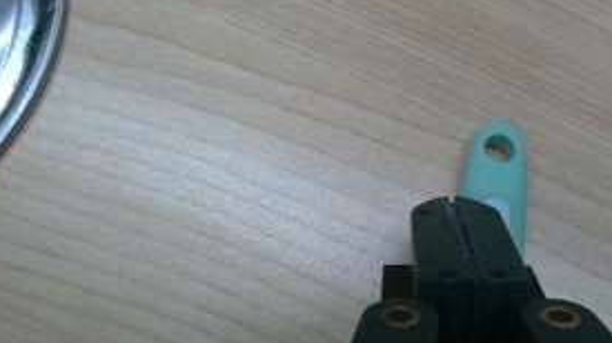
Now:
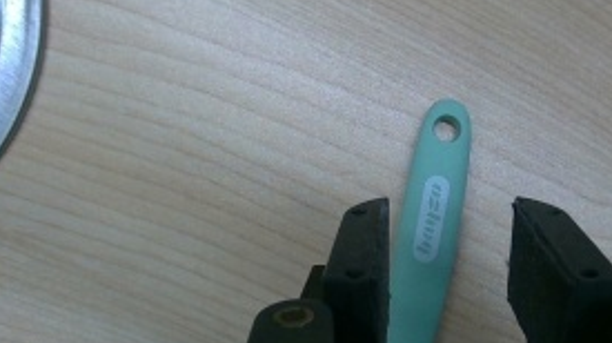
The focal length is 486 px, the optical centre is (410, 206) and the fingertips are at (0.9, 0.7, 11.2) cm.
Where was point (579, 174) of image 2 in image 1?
out of view
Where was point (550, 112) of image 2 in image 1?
[610, 140]
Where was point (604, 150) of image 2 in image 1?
out of view
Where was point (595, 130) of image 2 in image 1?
out of view
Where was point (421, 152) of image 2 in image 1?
[473, 173]
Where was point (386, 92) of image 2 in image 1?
[431, 118]
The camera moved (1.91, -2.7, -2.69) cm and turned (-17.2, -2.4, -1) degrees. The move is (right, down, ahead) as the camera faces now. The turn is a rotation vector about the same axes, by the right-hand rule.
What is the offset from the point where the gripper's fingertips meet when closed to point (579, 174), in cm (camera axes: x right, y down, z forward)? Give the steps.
Same point in image 1: out of view, so can't triangulate
Depth: about 14.7 cm
Right of the camera = (x - centre x) * depth / focal length = (579 - 410) * 14.7 / 486 = 5.1 cm
Down from the camera = (y - centre y) * depth / focal length = (174 - 206) * 14.7 / 486 = -1.0 cm
Offset = (right, down, depth) - fingertips = (5.1, -1.0, 14.7) - (0.9, 0.7, 11.2) = (4.2, -1.7, 3.5) cm
Is that point where the fingertips would close? no
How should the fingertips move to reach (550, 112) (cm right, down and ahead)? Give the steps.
Same point in image 1: (610, 140)
Lens distortion: small
Corrected for the turn = (610, 140) rotated by (17.2, 2.4, 1) degrees = (657, -19)
Parallax in y = -19 - 112 = -131 px
Pixels from centre = -19 - 206 = -225 px
Depth = (focal length * move down - pixels from centre * move ahead) / parallax = (486 * (-2.7) - (-225) * (-2.69)) / (-131) = (-1312.2 - 605.25) / (-131) = -1917.45 / (-131) = 14.6 cm
Right of the camera = (x - centre x) * depth / focal length = (550 - 410) * 14.6 / 486 = 4.2 cm
Down from the camera = (y - centre y) * depth / focal length = (112 - 206) * 14.6 / 486 = -2.8 cm
Offset = (right, down, depth) - fingertips = (4.2, -2.8, 14.6) - (0.9, 0.7, 11.2) = (3.3, -3.5, 3.4) cm
Is that point where the fingertips would close? no
